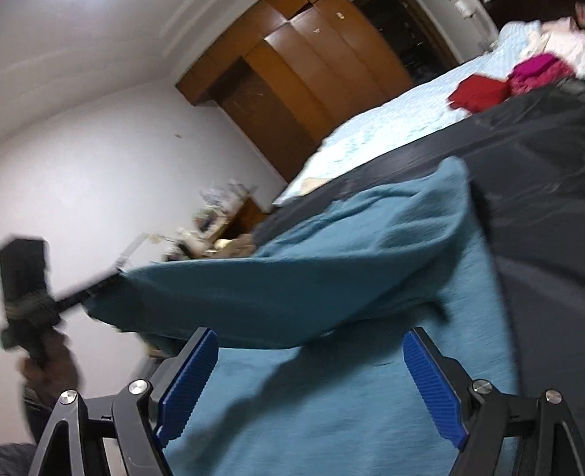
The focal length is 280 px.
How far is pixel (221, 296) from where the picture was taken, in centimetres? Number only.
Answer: 22.1
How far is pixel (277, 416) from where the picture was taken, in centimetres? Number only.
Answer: 20.9
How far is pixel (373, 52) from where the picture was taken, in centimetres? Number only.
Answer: 264.5
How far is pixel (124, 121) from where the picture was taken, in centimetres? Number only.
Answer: 244.9
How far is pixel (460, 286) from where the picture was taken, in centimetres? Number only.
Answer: 16.5
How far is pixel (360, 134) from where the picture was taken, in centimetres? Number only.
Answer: 149.7
